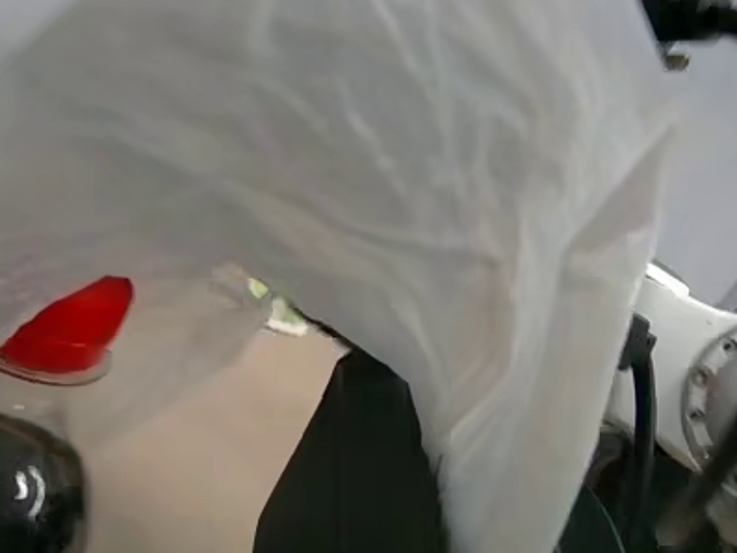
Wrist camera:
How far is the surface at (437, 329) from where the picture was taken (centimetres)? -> 7.2 cm
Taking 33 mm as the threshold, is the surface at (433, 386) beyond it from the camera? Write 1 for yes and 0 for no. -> 1
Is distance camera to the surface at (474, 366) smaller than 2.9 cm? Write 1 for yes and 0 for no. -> 0
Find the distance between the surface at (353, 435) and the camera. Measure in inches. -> 2.6 in
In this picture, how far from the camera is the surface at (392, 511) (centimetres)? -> 5.9 cm
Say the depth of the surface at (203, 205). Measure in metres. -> 0.089 m
